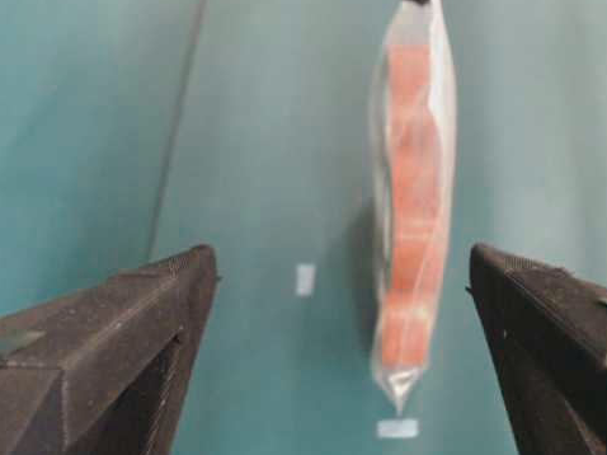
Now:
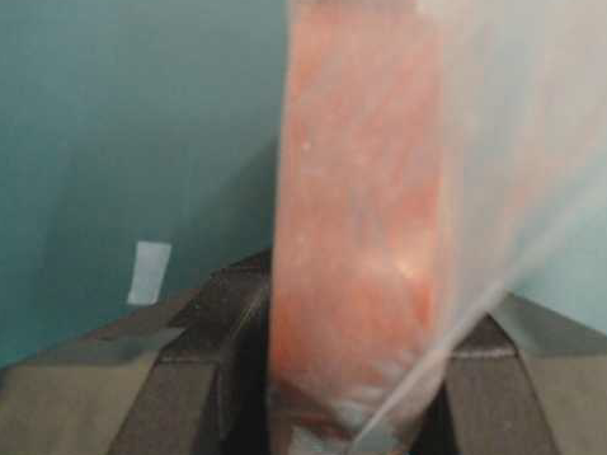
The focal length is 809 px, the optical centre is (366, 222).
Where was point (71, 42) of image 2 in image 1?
[272, 192]
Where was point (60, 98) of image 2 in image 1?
[270, 219]
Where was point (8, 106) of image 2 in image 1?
[247, 224]
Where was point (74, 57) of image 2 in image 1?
[274, 199]
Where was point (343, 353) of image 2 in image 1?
[411, 268]
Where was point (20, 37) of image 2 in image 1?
[248, 191]
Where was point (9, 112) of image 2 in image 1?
[247, 227]
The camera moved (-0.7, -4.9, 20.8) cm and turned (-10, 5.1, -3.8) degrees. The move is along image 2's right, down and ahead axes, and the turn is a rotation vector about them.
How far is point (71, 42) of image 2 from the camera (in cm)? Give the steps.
Same point in image 1: (272, 192)
Lens distortion: small
Corrected for the turn = (272, 192) rotated by (10, -5.1, 3.8) degrees = (202, 38)
Disparity in x = 202 - 71 = 131 px
Pixels from centre = 202 - 366 = -164 px
Depth = (focal length * move right - pixels from centre * move ahead) / disparity = (809 * (-0.7) - (-164) * 20.8) / 131 = (-566.3 - (-3411.2)) / 131 = 2844.9 / 131 = 21.7 cm
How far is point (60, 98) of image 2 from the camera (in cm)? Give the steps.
Same point in image 1: (270, 219)
Lens distortion: small
Corrected for the turn = (270, 219) rotated by (10, -5.1, 3.8) degrees = (199, 66)
Disparity in x = 199 - 60 = 139 px
Pixels from centre = 199 - 366 = -167 px
Depth = (focal length * move right - pixels from centre * move ahead) / disparity = (809 * (-0.7) - (-167) * 20.8) / 139 = (-566.3 - (-3473.6)) / 139 = 2907.3 / 139 = 20.9 cm
